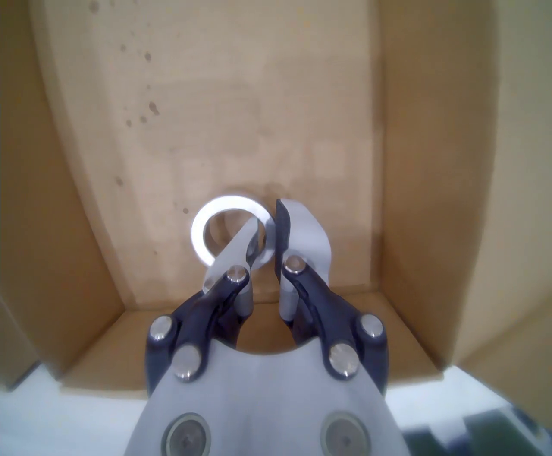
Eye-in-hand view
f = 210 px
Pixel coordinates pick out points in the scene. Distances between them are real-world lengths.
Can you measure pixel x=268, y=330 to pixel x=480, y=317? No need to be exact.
11 centimeters
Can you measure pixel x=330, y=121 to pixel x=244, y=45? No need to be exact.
6 centimeters
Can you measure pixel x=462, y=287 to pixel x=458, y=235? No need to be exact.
2 centimeters
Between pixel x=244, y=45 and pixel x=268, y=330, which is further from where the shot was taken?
pixel x=268, y=330
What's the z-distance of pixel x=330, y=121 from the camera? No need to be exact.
12 centimeters
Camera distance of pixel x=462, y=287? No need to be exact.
8 centimeters
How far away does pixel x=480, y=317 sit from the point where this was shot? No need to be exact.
8 centimeters
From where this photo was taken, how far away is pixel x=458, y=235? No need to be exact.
8 centimeters
